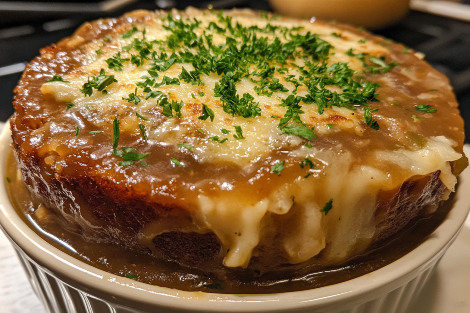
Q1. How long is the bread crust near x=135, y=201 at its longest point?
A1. 98 millimetres.

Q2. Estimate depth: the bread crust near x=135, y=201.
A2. 132 millimetres.

